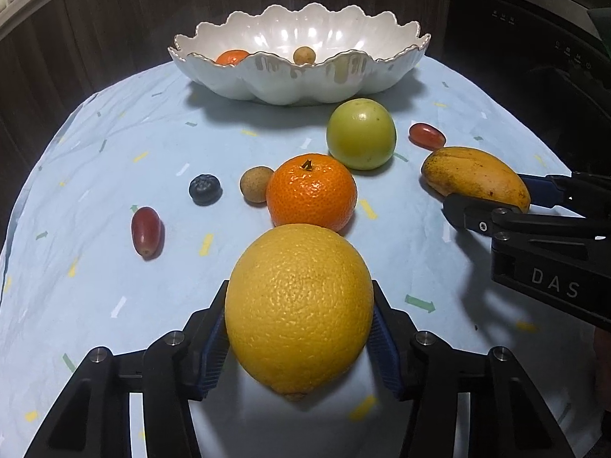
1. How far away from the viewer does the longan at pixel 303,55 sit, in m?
0.278 m
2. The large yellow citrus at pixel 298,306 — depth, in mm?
74 mm
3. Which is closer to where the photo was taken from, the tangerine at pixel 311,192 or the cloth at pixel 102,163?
the tangerine
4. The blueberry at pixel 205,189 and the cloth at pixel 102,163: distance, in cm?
13.4 cm
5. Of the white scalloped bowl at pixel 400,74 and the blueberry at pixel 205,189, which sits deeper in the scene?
the white scalloped bowl
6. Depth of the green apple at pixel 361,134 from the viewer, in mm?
159 mm
